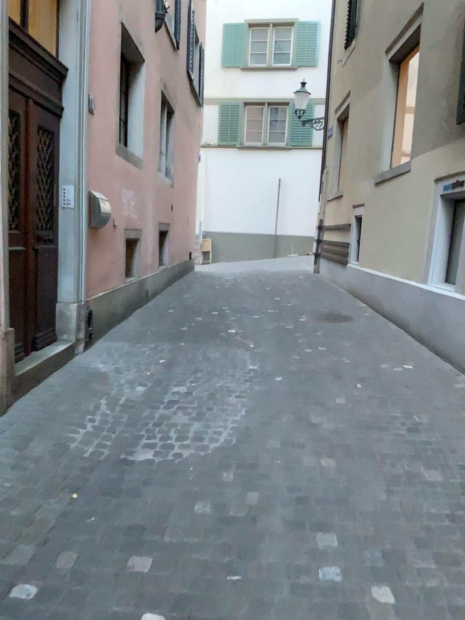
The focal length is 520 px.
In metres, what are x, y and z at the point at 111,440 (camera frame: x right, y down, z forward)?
(-0.72, 0.82, 3.11)

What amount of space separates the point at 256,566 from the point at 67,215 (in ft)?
11.3

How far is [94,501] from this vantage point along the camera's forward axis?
2.48 meters

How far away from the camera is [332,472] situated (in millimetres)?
2805

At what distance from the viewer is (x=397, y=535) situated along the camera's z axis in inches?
89.6

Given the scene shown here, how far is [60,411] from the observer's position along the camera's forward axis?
11.1 feet

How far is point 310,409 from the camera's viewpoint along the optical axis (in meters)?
3.69

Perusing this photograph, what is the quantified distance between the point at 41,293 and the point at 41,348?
426 millimetres

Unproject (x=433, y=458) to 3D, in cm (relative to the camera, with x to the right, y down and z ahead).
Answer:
(118, 90, 302)

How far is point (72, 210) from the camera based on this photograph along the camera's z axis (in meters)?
4.61

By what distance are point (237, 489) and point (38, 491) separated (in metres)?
0.97

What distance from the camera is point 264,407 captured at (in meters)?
3.73

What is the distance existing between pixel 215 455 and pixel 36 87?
290cm

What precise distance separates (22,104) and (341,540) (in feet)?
10.7

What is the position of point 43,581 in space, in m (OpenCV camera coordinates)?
(-0.71, 1.05, 1.96)

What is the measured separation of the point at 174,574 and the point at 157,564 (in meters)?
0.09

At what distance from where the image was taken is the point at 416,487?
8.81 ft

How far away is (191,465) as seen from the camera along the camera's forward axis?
286 cm
